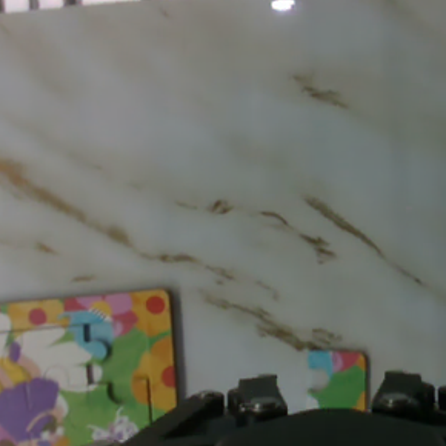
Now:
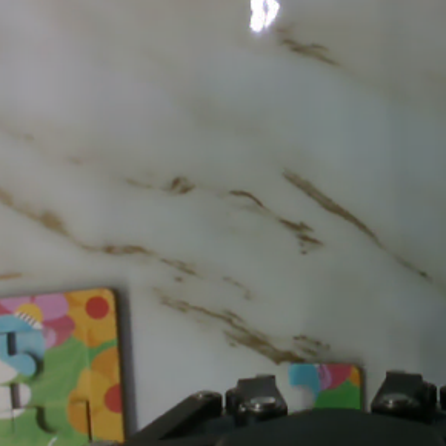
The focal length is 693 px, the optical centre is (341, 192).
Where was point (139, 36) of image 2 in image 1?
[186, 83]
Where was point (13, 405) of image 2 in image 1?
[88, 381]
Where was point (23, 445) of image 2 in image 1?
[97, 412]
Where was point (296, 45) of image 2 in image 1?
[314, 91]
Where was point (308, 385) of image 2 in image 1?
[323, 368]
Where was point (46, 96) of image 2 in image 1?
[111, 132]
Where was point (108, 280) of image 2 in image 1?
[163, 283]
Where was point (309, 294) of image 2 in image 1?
[325, 296]
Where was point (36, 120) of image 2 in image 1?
[103, 152]
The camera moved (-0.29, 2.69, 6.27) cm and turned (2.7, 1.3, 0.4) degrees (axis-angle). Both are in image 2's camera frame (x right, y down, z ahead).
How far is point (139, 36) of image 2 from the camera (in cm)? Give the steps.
Same point in image 1: (186, 83)
Lens distortion: small
With the camera's turn undone = (186, 83) rotated by (-2.7, -1.3, -0.4) degrees = (170, 117)
Shift in y = 117 − 36 = 81 px
Pixels from centre = 117 − 192 = -75 px
Depth = (focal length × move down − pixels from centre × move ahead) ÷ shift = (693 × 2.69 − (-75) × 6.27) ÷ 81 = (1864.17 − (-470.25)) ÷ 81 = 2334.42 ÷ 81 = 28.8 cm
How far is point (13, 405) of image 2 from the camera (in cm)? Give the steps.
Same point in image 1: (88, 381)
Lens distortion: small
With the camera's turn undone = (88, 381) rotated by (-2.7, -1.3, -0.4) degrees = (68, 420)
Shift in x = 68 − 13 = 55 px
Pixels from centre = 68 − 341 = -273 px
Depth = (focal length × move right − pixels from centre × move ahead) ÷ shift = (693 × (-0.29) − (-273) × 6.27) ÷ 55 = (-200.97 − (-1711.71)) ÷ 55 = 1510.74 ÷ 55 = 27.5 cm
